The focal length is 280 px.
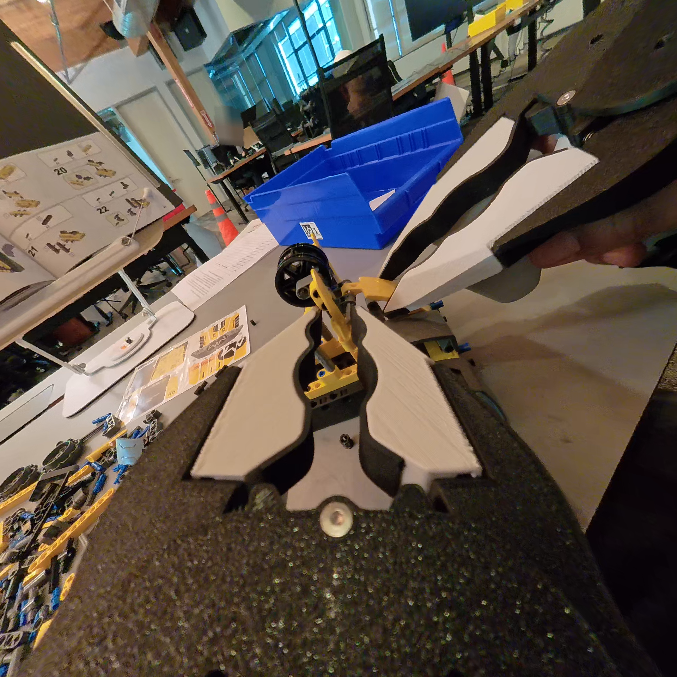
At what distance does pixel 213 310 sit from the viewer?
46.5 centimetres

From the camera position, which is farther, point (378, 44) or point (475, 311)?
point (378, 44)

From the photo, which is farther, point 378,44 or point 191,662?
point 378,44

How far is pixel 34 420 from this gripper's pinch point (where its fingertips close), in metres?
0.587

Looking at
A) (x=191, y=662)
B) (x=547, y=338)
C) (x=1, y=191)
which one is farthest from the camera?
(x=1, y=191)

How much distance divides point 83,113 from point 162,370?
1.197ft

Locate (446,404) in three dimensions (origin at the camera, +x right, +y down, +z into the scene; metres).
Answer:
(0.031, 0.019, 0.081)

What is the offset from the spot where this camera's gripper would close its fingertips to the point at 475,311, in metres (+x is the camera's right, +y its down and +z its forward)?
(0.111, -0.008, 0.079)

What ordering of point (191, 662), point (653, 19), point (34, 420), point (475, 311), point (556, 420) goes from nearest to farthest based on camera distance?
1. point (191, 662)
2. point (653, 19)
3. point (556, 420)
4. point (475, 311)
5. point (34, 420)

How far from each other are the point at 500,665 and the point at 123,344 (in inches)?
23.03

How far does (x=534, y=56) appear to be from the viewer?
3438 millimetres

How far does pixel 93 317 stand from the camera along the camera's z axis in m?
3.609

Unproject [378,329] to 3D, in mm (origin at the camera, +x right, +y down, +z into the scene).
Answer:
(16, -3, 114)

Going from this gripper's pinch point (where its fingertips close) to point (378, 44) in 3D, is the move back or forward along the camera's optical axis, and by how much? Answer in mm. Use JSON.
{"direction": "forward", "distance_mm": 1440}

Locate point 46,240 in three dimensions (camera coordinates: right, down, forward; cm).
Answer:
(-34.8, -11.7, 33.8)

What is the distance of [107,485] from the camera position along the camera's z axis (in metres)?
0.266

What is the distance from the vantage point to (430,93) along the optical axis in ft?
8.546

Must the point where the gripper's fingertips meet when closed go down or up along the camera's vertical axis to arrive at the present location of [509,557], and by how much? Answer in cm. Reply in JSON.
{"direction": "down", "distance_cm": 5.1}

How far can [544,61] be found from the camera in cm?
12.7

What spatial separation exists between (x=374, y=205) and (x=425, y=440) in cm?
47.3

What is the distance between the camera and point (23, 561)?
0.232 metres

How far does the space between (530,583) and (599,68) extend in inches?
6.43

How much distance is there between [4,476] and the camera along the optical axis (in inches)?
13.96

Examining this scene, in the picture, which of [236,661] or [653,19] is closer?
[236,661]

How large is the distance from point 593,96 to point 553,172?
26mm

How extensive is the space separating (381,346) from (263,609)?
78 mm

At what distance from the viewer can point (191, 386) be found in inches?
12.82
